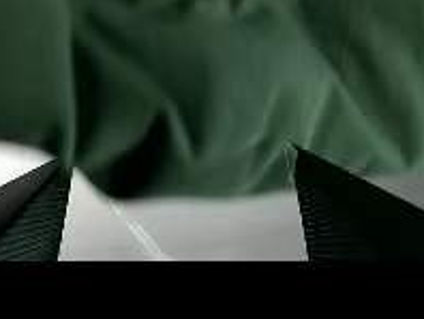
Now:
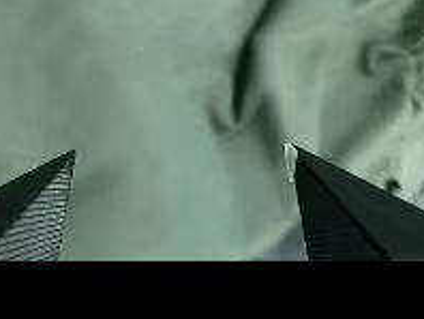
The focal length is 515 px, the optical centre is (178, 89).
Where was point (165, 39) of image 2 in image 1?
out of view
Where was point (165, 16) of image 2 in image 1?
out of view
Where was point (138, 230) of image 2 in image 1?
out of view
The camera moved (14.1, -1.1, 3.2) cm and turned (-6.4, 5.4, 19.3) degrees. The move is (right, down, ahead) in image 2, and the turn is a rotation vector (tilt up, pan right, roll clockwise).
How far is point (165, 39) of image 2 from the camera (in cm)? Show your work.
In image 1: out of view, so can't triangulate
Estimated depth ≈ 28.9 cm
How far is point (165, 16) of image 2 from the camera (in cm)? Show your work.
In image 1: out of view, so can't triangulate
Estimated depth ≈ 28.6 cm
